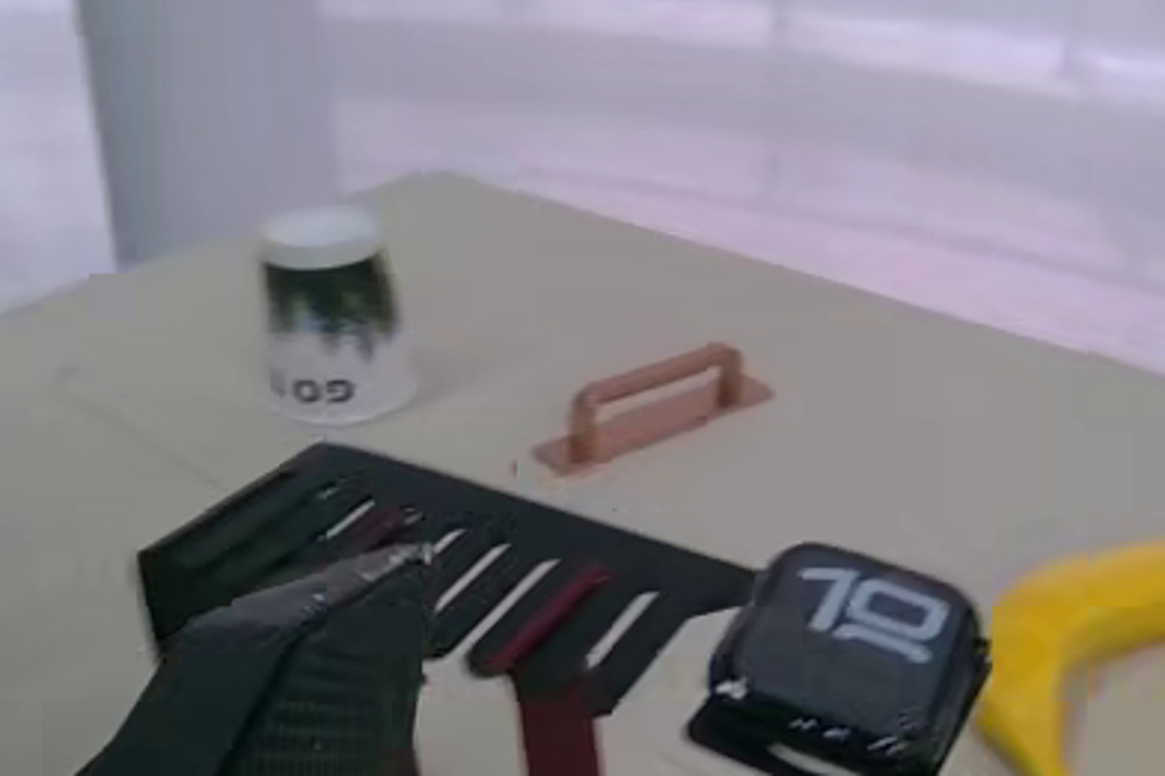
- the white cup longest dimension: 11.0 centimetres
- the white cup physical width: 6.4 centimetres
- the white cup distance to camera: 57.5 centimetres
